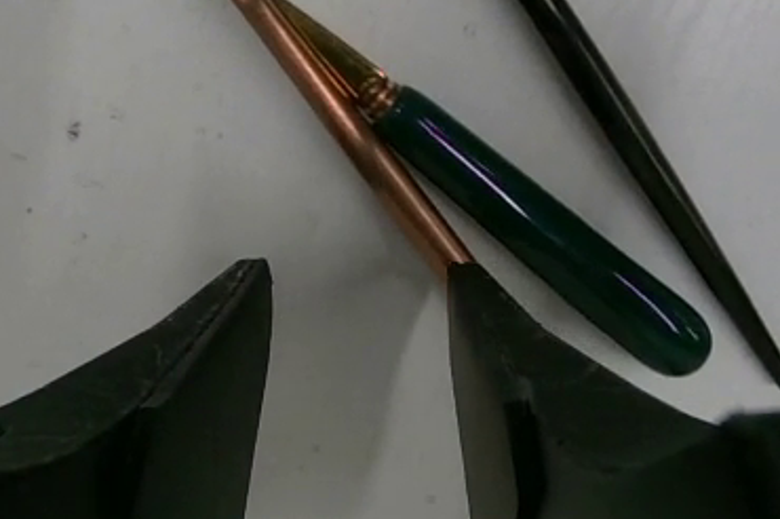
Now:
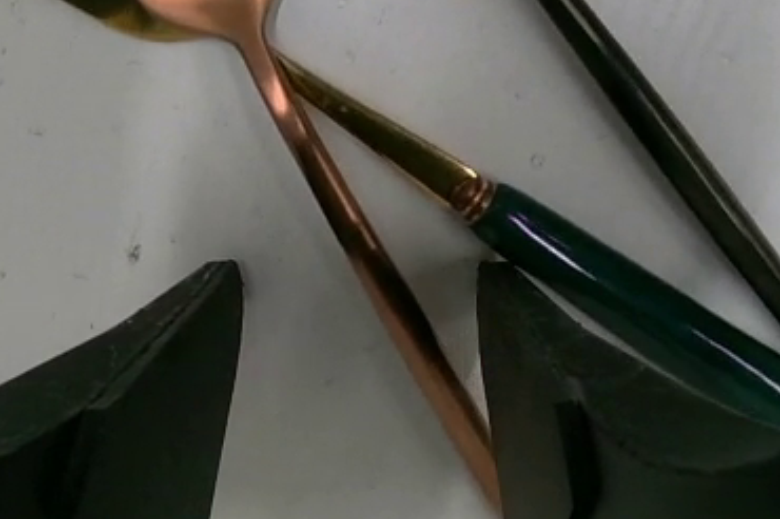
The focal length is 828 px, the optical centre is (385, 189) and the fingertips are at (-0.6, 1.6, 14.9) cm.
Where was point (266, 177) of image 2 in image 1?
[206, 50]
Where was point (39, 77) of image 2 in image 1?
out of view
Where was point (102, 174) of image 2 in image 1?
[41, 47]
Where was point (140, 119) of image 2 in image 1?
out of view
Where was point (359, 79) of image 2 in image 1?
out of view
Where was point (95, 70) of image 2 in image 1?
out of view
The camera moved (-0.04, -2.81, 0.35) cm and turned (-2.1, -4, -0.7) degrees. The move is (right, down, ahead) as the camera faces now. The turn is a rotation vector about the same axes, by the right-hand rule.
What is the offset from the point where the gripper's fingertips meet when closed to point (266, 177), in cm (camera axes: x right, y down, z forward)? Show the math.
Same point in image 1: (206, 50)
Lens distortion: small
With the camera's turn undone = (206, 50) rotated by (2.1, 4, 0.7) degrees = (267, 19)
Disparity in y = 19 − 177 = -158 px
Pixels from centre = 19 − 189 = -170 px
Depth = (focal length × move down − pixels from centre × move ahead) / disparity = (828 × (-2.81) − (-170) × 0.35) / (-158) = (-2326.68 − (-59.5)) / (-158) = -2267.18 / (-158) = 14.3 cm
Right of the camera = (x − centre x) × depth / focal length = (266 − 385) × 14.3 / 828 = -2.1 cm
Down from the camera = (y − centre y) × depth / focal length = (177 − 189) × 14.3 / 828 = -0.2 cm
Offset = (right, down, depth) − fingertips = (-2.1, -0.2, 14.3) − (-0.6, 1.6, 14.9) = (-1.5, -1.8, -0.6) cm
Between the fingers? maybe
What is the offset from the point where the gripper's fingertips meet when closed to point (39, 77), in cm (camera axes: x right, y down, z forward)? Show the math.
Same point in image 1: out of view, so can't triangulate
Depth ≈ 13.6 cm
Right of the camera = (x − centre x) × depth / focal length = (39 − 385) × 13.6 / 828 = -5.7 cm
Down from the camera = (y − centre y) × depth / focal length = (77 − 189) × 13.6 / 828 = -1.8 cm
Offset = (right, down, depth) − fingertips = (-5.7, -1.8, 13.6) − (-0.6, 1.6, 14.9) = (-5.1, -3.4, -1.3) cm
Between the fingers? no
